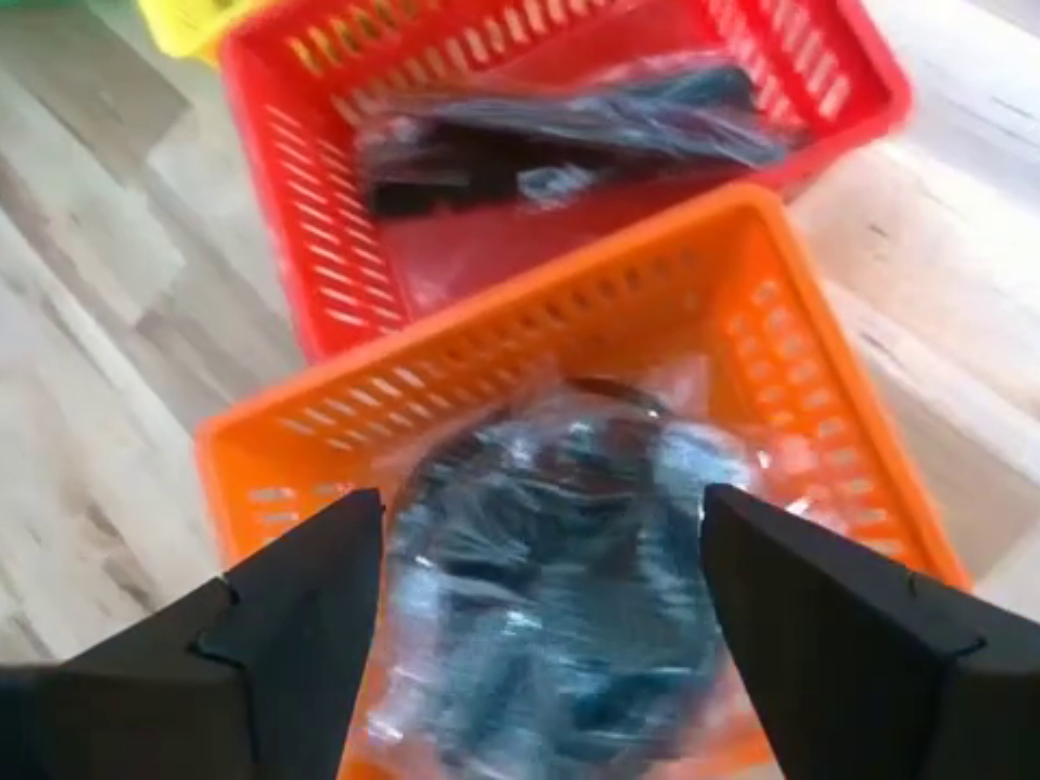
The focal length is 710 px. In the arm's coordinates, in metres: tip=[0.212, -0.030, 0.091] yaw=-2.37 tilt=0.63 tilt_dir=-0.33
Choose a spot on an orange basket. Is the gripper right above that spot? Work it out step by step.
Orange basket: at (696, 284)
Where the gripper would land: (615, 518)
Offset right in the picture ≈ 0.022 m
Offset up in the picture ≈ 0.058 m
Picture right, in the arm's axes = (cos(yaw), sin(yaw)) = (cos(-2.37), sin(-2.37)) = (-0.717, -0.697)
Picture up, in the arm's axes = (-sin(yaw), cos(yaw)) = (0.697, -0.717)
Move = offset right × picture right + offset up × picture up = 0.022 × (-0.717, -0.697) + 0.058 × (0.697, -0.717) = (0.025, -0.057) m
Goal = tip + move = (0.212, -0.030) + (0.025, -0.057) = (0.237, -0.087) m
Distance to move = √(0.025² + (-0.057)²) = 0.062 m
Lined up (within 0.02 m)? 0.062 ≥ 0.02, so no
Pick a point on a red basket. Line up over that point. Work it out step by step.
Red basket: at (321, 55)
Where the gripper would land: (615, 518)
Offset right in the picture ≈ -0.085 m
Offset up in the picture ≈ 0.141 m
Picture right, in the arm's axes = (cos(yaw), sin(yaw)) = (cos(-2.37), sin(-2.37)) = (-0.717, -0.697)
Picture up, in the arm's axes = (-sin(yaw), cos(yaw)) = (0.697, -0.717)
Move = offset right × picture right + offset up × picture up = -0.085 × (-0.717, -0.697) + 0.141 × (0.697, -0.717) = (0.159, -0.042) m
Goal = tip + move = (0.212, -0.030) + (0.159, -0.042) = (0.371, -0.072) m
Distance to move = √(0.159² + (-0.042)²) = 0.164 m
Lined up already (within 0.02 m)? 0.164 ≥ 0.02, so no
